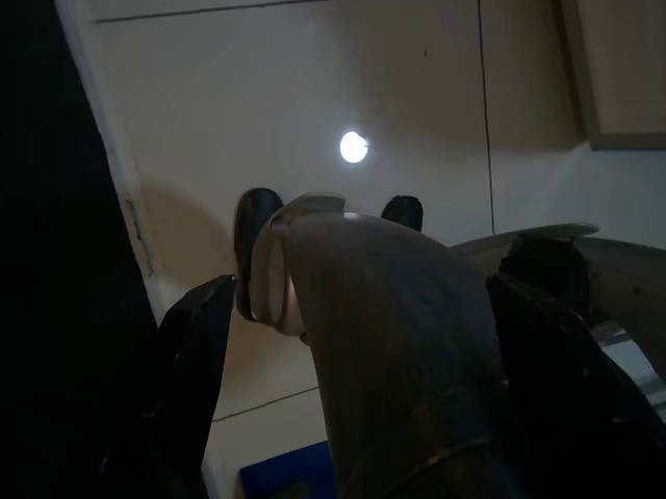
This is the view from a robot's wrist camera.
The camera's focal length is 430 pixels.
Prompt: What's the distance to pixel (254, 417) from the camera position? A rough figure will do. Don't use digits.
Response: Sixty-six centimetres

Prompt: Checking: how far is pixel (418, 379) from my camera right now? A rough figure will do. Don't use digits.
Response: Ten centimetres

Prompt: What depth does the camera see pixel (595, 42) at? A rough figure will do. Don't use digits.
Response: Sixty-one centimetres

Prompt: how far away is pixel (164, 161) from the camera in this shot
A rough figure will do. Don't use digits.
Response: Fifty-five centimetres

